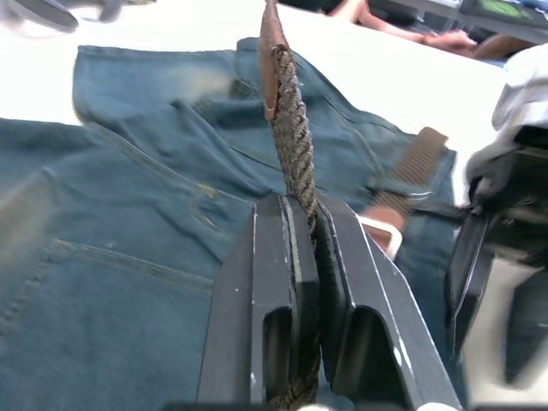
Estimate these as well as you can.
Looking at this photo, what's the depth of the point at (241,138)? It's 13.7 inches away.
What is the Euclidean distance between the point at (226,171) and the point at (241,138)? Best guess: 2.1 inches.
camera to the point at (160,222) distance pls I'd say 10.3 inches.
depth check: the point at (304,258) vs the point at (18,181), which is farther The point at (18,181) is farther.
